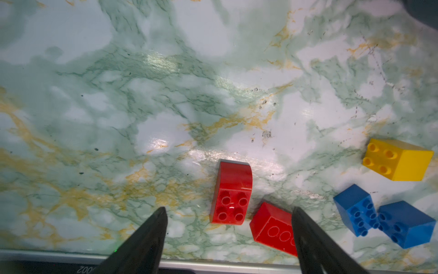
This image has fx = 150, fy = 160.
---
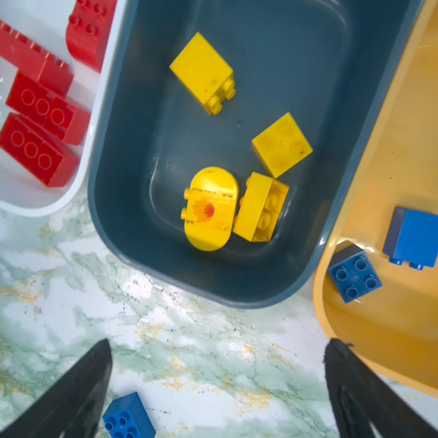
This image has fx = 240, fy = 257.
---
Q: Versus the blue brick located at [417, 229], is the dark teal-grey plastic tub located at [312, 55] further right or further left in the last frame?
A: left
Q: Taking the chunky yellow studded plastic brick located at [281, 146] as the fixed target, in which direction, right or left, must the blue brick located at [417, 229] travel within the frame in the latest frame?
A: left
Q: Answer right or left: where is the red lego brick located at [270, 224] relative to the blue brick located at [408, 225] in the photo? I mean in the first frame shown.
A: left
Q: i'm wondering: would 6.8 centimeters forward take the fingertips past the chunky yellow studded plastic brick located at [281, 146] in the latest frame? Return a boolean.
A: false
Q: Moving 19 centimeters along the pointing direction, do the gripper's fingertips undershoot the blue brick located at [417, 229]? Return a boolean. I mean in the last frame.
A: false
